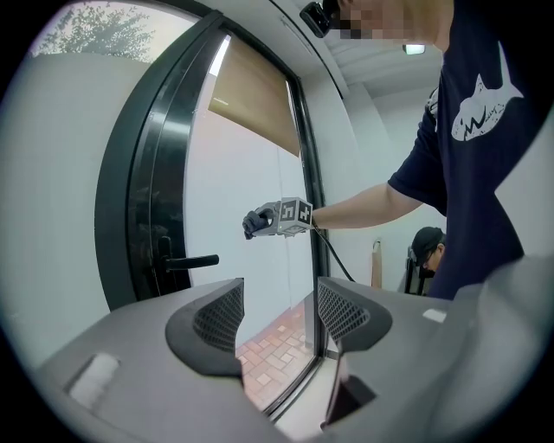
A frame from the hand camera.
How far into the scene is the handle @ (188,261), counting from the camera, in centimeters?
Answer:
23.8 centimeters.
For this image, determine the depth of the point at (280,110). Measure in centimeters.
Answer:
63.4 centimeters.
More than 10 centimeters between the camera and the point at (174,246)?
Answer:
Yes.
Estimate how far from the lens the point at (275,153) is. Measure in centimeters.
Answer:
59.4 centimeters.
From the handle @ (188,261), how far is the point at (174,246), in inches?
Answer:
2.4 inches.
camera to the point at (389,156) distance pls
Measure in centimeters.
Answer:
95.5 centimeters.
